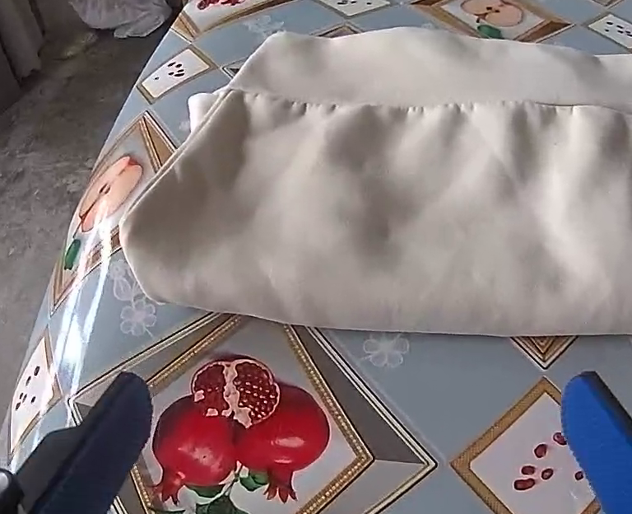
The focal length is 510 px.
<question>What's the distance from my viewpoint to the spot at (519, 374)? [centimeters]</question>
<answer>Roughly 23.4 cm from the viewpoint.</answer>
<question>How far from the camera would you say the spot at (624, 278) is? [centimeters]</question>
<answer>Looks like 22.2 cm.</answer>
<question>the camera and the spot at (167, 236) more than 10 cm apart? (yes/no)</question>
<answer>yes</answer>
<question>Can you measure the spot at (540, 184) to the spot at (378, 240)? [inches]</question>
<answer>~4.1 in</answer>
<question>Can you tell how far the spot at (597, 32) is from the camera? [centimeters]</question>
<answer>About 43.5 cm.</answer>
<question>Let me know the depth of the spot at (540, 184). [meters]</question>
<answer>That's 0.273 m.</answer>
